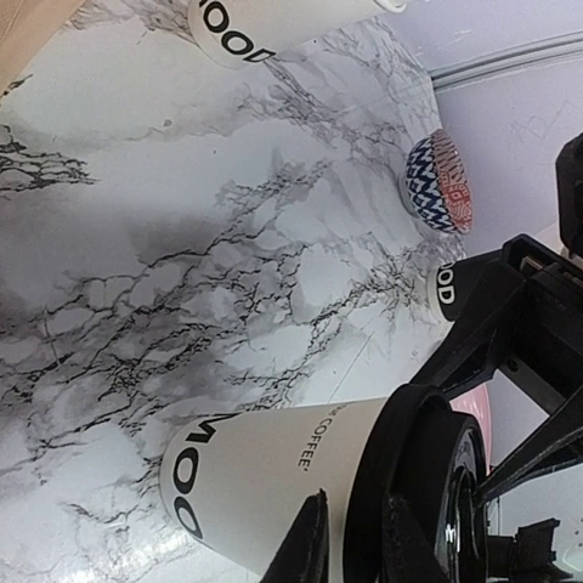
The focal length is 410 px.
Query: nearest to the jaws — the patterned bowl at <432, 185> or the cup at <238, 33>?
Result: The cup.
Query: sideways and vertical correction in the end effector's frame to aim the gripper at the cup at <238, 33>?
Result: 2.5 inches to the left, 5.6 inches up.
